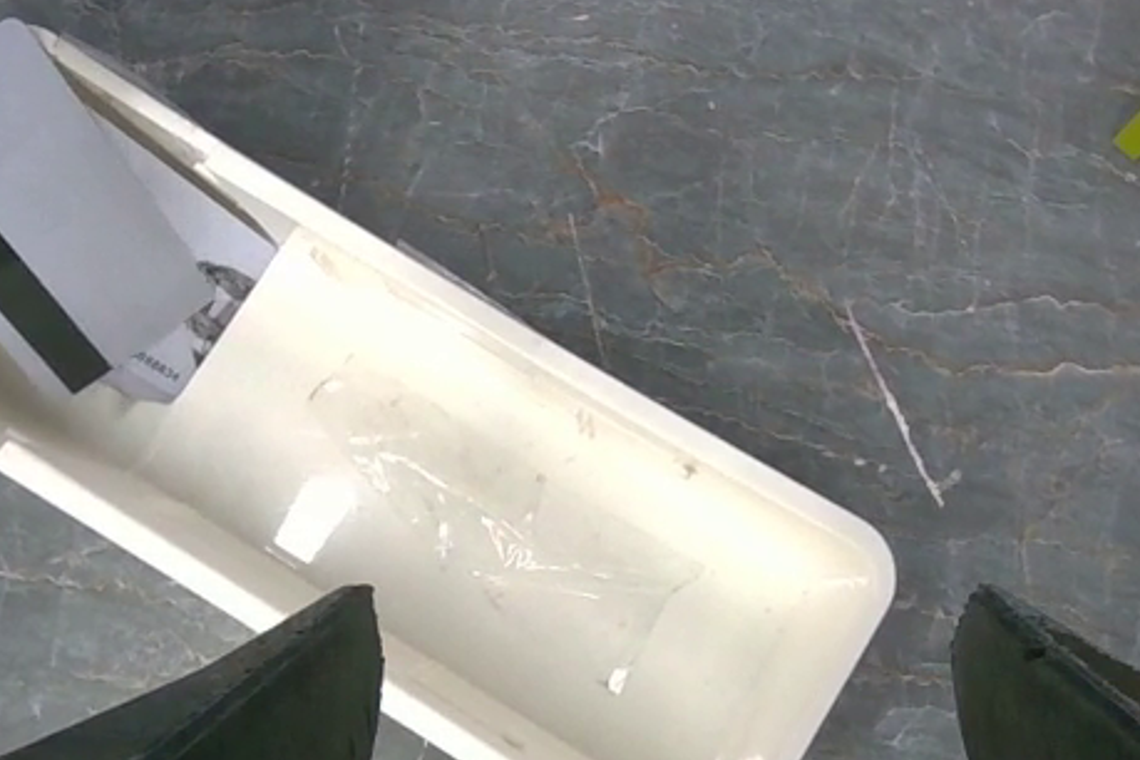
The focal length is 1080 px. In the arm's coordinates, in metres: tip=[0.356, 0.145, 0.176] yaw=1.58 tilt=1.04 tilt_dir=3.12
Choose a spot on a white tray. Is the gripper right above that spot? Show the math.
White tray: pixel (634, 594)
Where the gripper would land: (648, 630)
Error right in the picture ≈ -0.004 m
Error up in the picture ≈ 0.011 m
Picture right, in the arm's axes = (cos(yaw), sin(yaw)) = (cos(1.58), sin(1.58)) = (-0.009, 1.000)
Picture up, in the arm's axes = (-sin(yaw), cos(yaw)) = (-1.000, -0.009)
Move = error right × picture right + error up × picture up = -0.004 × (-0.009, 1.000) + 0.011 × (-1.000, -0.009) = (-0.011, -0.004) m
Target = tip + move = (0.356, 0.145) + (-0.011, -0.004) = (0.345, 0.141) m
Distance to move = √((-0.011)² + (-0.004)²) = 0.012 m
Lined up (within 0.02 m)? 0.012 < 0.02, so yes
